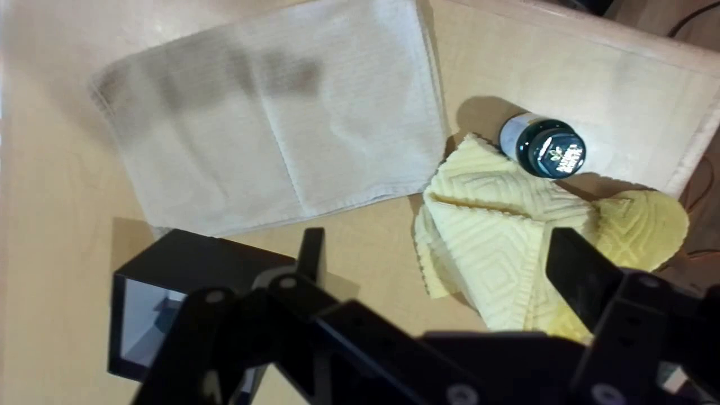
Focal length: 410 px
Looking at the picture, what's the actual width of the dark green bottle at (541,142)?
4.8cm
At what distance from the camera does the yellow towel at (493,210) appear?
39.4cm
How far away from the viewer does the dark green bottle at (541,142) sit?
32.5cm
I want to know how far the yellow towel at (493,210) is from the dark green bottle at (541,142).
9.0cm
